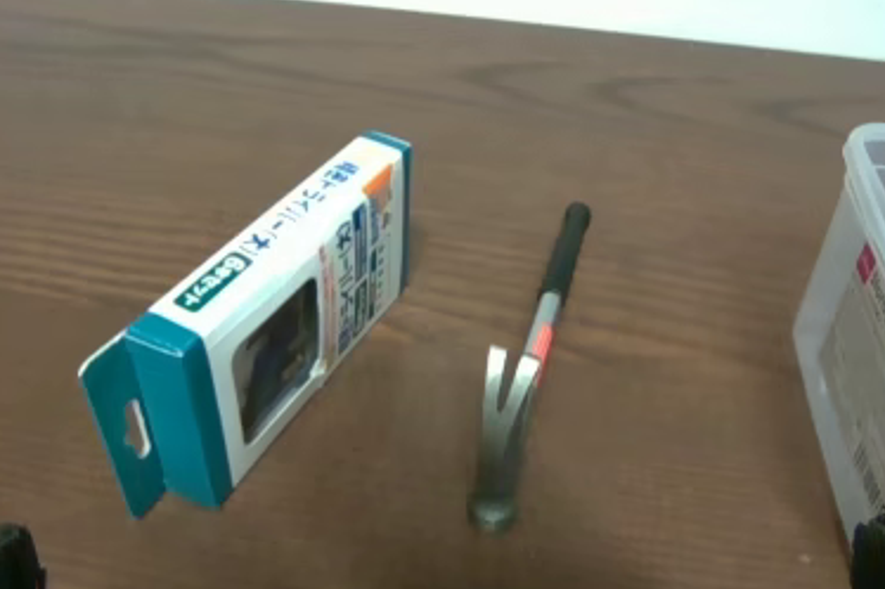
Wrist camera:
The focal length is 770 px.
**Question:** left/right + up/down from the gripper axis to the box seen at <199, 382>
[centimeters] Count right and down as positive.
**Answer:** (-7.9, 5.1)

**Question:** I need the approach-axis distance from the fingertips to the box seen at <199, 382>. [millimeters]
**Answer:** 118

